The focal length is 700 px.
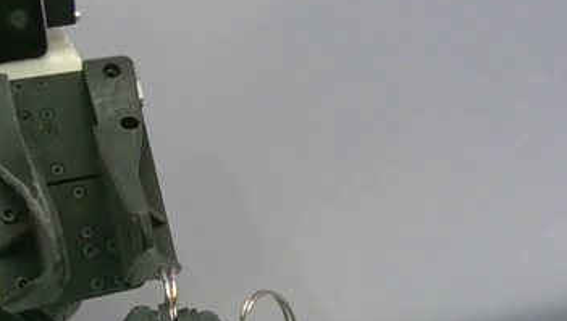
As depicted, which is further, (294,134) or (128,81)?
(294,134)

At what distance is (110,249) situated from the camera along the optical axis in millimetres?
289

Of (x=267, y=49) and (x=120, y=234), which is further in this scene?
(x=267, y=49)

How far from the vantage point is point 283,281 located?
2.493ft

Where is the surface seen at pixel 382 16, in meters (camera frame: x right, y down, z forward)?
(0.087, -0.129, 0.678)

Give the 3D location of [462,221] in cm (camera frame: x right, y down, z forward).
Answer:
(18.4, 6.6, 76.0)

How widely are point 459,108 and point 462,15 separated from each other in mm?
88

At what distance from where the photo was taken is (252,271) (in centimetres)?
75.2

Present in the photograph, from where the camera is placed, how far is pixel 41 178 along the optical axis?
0.882 feet

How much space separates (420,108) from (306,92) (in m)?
0.113

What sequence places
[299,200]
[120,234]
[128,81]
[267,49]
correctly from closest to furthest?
1. [120,234]
2. [128,81]
3. [267,49]
4. [299,200]

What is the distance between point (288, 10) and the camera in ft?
2.183

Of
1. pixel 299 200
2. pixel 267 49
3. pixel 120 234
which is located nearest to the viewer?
pixel 120 234

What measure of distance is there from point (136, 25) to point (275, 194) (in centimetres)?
21.7

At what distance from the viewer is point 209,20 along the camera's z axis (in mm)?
659

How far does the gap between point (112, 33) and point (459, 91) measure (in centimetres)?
33.5

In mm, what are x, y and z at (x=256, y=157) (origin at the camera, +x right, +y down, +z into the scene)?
(-29, -2, 709)

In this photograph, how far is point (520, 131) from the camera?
0.733m

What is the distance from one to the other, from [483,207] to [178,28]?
0.361m

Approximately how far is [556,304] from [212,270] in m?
0.383

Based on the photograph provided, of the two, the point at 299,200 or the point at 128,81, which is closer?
the point at 128,81

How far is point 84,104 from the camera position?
30.7cm

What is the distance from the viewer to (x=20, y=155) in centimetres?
26.4
